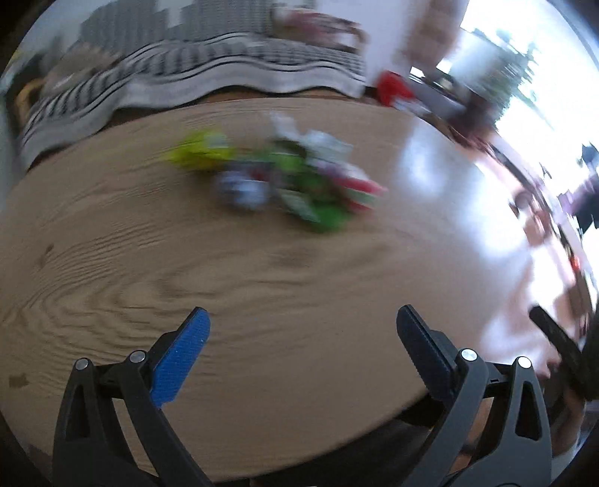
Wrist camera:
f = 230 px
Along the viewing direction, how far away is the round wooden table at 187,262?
I'd estimate 18.7 cm.

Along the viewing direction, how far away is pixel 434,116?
I'd estimate 177.6 cm.

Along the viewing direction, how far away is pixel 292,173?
I'd estimate 23.2 cm.

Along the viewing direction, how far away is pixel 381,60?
I'd estimate 159.2 cm.

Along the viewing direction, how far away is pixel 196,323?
I'd estimate 8.9 cm.

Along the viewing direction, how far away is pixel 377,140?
I'd estimate 37.5 cm.

